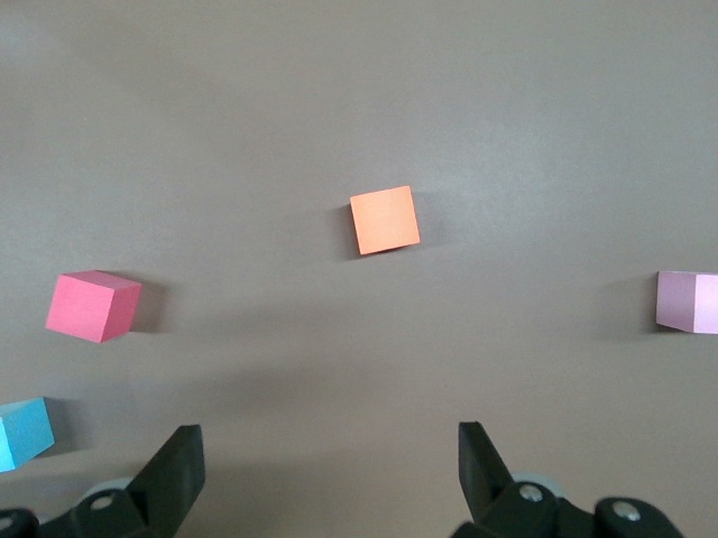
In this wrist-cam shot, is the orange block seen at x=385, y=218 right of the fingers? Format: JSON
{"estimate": true}
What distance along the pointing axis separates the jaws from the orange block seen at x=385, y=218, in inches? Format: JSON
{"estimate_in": 11.2}
